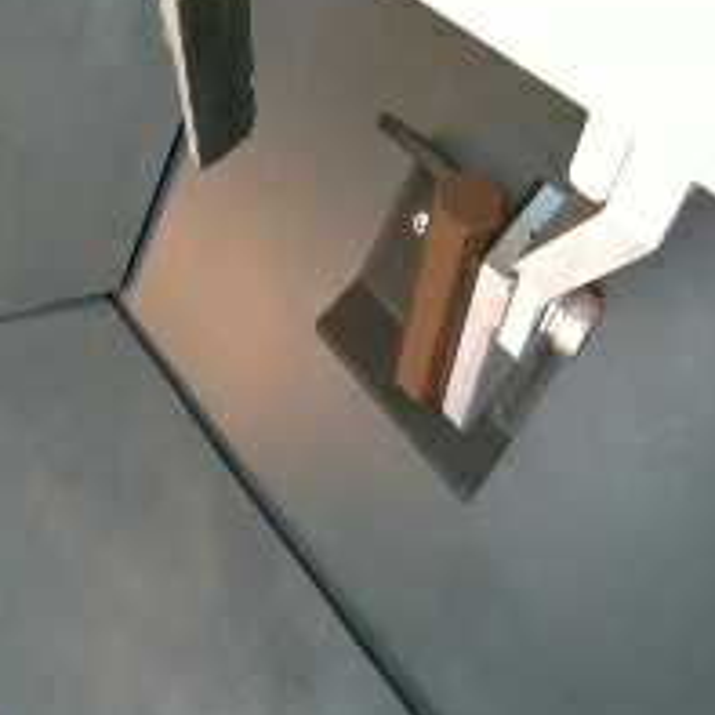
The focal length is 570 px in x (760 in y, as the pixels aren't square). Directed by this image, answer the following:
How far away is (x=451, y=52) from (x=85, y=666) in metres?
0.375

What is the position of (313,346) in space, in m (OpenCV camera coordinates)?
(-0.031, -0.006, 0.392)

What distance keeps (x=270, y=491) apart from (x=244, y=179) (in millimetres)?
173

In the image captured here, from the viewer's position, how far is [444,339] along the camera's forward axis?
0.301 meters

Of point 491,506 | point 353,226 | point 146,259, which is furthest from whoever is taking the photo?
point 146,259

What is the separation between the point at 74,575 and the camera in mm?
381

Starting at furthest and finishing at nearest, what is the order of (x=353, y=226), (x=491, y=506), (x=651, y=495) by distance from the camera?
1. (x=353, y=226)
2. (x=491, y=506)
3. (x=651, y=495)

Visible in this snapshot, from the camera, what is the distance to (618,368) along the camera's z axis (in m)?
0.316

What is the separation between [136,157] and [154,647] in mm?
269

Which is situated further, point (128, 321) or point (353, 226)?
point (128, 321)

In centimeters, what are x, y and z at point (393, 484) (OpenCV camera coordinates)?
(2.3, 6.2, 37.5)

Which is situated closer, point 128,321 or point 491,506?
point 491,506

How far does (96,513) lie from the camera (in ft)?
1.306

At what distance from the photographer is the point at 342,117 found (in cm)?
37.0

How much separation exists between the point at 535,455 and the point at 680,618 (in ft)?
0.308

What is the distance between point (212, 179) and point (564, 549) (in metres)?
0.303

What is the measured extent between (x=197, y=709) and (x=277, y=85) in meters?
0.319

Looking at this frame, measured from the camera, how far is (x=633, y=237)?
0.095 metres

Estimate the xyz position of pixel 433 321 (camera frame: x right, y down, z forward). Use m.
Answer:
(0.038, -0.014, 0.292)

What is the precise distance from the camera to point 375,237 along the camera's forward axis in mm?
360

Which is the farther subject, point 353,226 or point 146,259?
point 146,259

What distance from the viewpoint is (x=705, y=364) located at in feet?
0.982

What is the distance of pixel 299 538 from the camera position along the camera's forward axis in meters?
0.410
